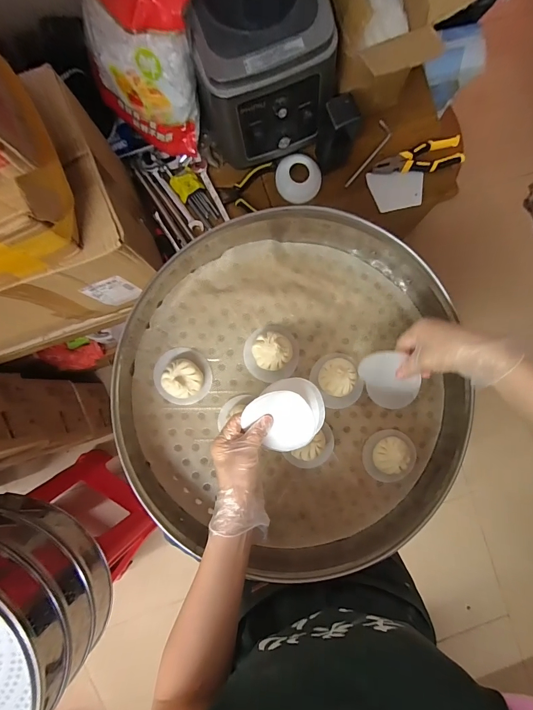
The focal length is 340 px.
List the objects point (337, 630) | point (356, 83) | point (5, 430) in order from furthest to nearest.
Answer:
point (5, 430) → point (356, 83) → point (337, 630)

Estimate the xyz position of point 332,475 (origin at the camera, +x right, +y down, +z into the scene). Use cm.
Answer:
(11.4, 20.9, 52.7)

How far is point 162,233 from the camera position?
0.768 metres

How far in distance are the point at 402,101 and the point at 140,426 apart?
0.813 metres

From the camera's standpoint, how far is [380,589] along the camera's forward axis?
16.25 inches

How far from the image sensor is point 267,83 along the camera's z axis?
606 millimetres

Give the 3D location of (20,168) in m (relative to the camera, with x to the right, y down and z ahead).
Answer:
(-0.251, -0.183, 0.411)

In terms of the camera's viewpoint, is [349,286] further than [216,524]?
Yes

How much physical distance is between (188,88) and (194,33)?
0.214 feet

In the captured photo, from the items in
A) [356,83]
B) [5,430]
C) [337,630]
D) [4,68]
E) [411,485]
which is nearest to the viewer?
[337,630]

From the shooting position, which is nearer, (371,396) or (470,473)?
(371,396)

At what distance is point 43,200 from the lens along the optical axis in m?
0.441

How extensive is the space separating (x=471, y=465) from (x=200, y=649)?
1.547 metres

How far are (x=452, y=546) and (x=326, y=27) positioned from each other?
1.686 m

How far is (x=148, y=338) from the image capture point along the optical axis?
540 mm

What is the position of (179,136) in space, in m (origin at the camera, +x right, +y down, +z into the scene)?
(-0.153, -0.386, 0.719)

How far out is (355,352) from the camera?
1.808 ft

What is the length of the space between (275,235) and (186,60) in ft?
0.984

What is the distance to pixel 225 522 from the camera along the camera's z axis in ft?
1.199

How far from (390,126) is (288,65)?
285 mm

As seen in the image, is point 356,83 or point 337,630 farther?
point 356,83

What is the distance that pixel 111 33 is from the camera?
60.3 centimetres

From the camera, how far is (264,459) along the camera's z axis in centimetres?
53.5
